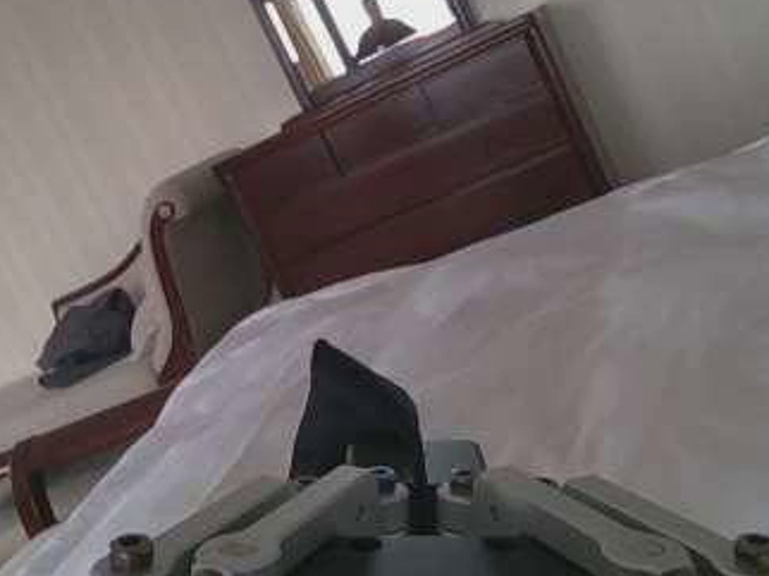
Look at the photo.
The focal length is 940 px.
The estimated width of the black cloth at (91, 340) is 26 centimetres.
The object referred to as the black cloth at (91, 340) is roughly 41 centimetres long.
The black cloth at (91, 340) appears at a camera distance of 332 centimetres.
